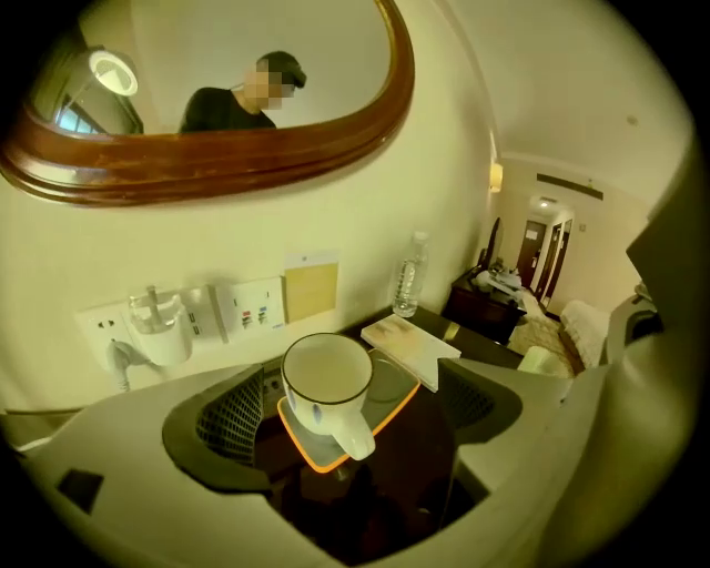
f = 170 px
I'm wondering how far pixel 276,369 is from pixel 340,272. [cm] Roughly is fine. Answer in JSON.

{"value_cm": 21}

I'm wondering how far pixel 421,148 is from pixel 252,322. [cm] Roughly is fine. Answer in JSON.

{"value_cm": 55}

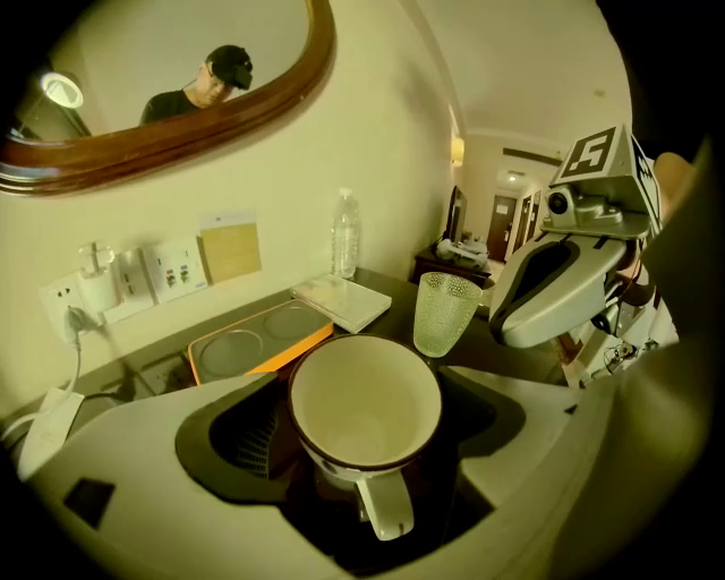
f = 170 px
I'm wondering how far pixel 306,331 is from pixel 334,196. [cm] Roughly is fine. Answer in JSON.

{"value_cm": 36}

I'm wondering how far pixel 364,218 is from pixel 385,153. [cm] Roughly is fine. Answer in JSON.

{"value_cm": 28}

